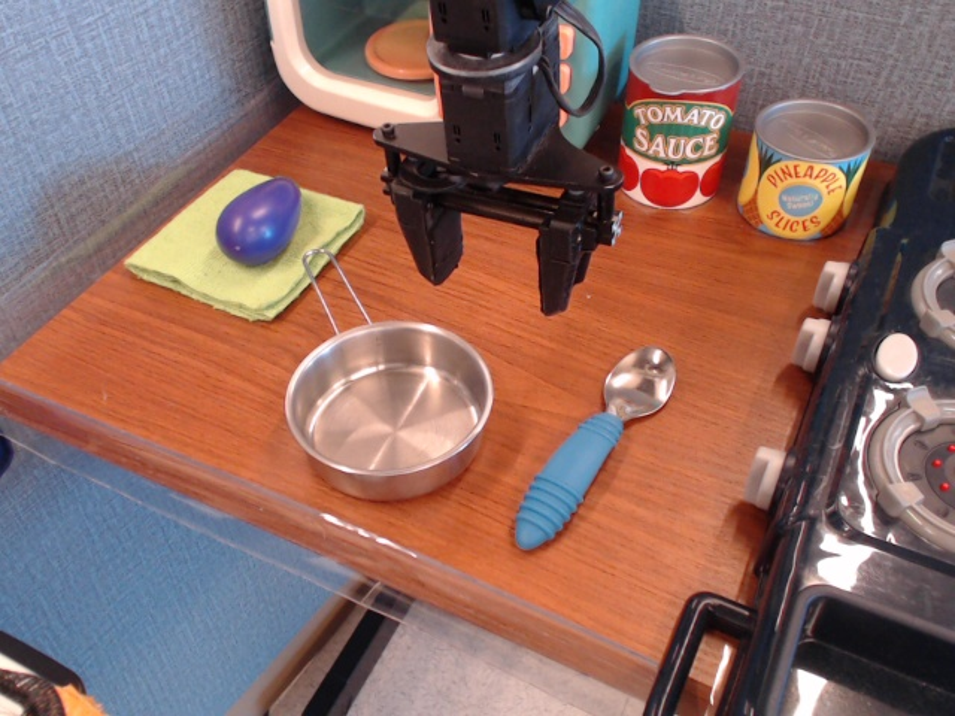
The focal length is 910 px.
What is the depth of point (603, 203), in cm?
33.3
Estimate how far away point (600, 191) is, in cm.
32.6
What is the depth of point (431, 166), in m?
0.367
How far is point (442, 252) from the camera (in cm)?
38.9
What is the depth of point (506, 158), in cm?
32.8
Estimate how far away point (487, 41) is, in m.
0.297
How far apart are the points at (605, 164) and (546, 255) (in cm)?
4.1
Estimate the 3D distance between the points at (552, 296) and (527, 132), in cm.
6.7
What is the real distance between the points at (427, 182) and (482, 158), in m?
0.039
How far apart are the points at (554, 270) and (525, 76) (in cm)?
7.4
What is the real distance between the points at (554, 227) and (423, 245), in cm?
6.5
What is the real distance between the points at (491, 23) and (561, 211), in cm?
7.6
